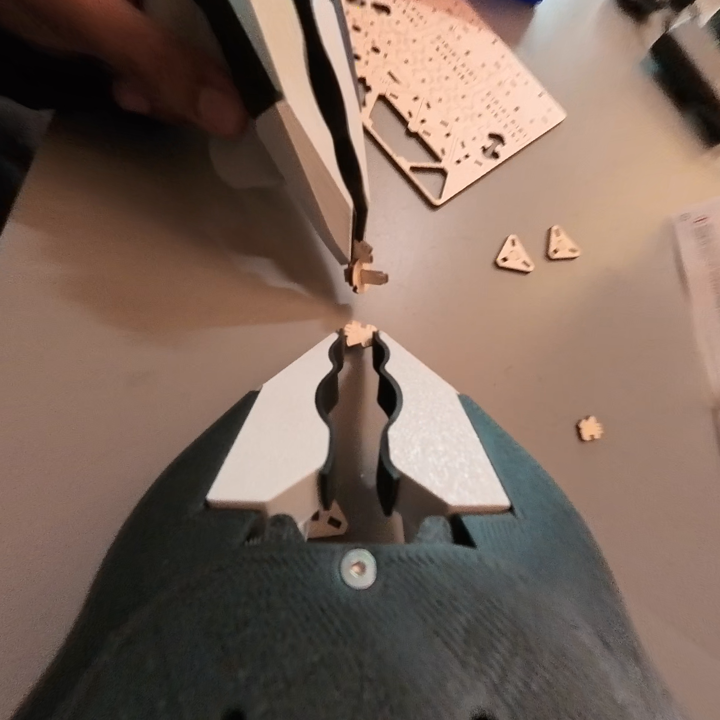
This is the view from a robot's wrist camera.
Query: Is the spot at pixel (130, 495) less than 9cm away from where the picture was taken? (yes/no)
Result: No
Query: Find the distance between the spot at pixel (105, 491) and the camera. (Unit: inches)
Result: It's about 4.7in away.
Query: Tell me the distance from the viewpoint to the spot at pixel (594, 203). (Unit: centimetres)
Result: 25.0cm.
